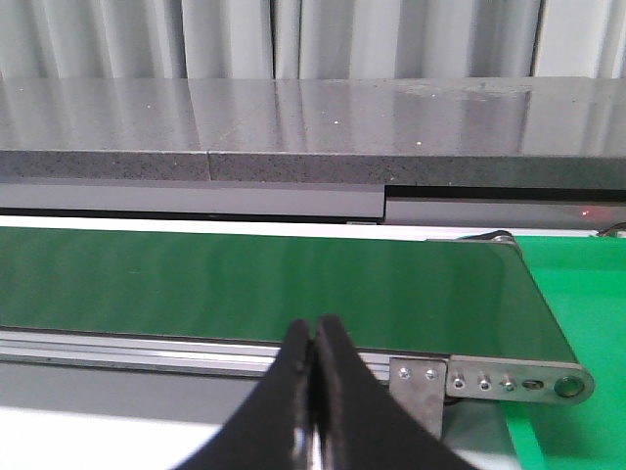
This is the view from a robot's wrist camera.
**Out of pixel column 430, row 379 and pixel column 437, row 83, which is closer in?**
pixel column 430, row 379

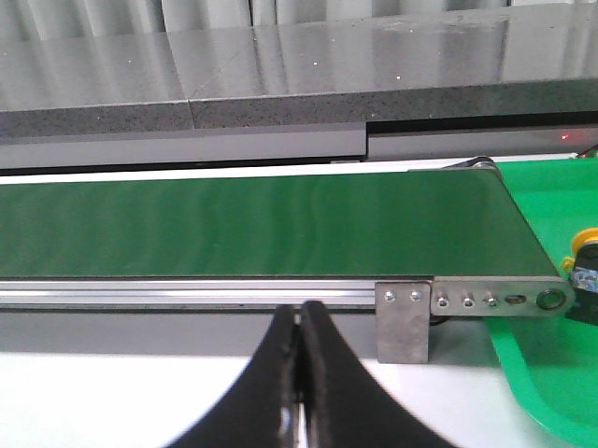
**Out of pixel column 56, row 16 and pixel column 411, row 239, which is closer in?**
pixel column 411, row 239

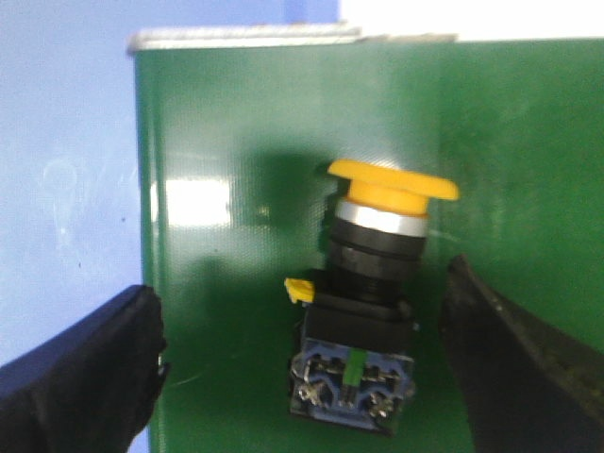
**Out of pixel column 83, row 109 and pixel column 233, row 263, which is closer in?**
pixel column 233, row 263

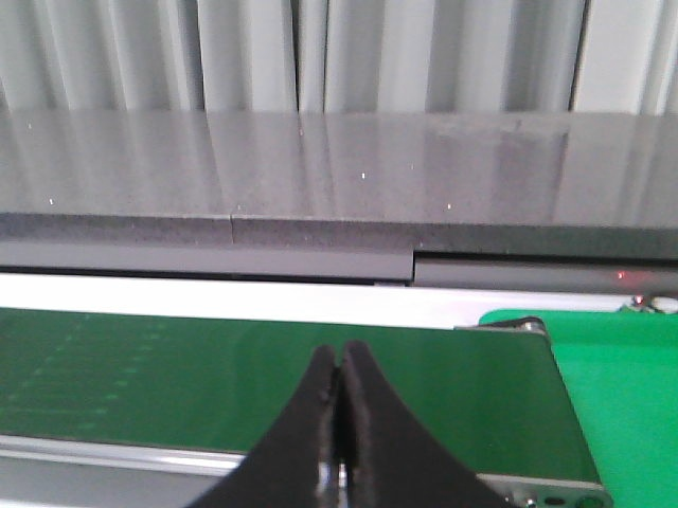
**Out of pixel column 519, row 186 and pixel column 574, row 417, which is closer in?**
pixel column 574, row 417

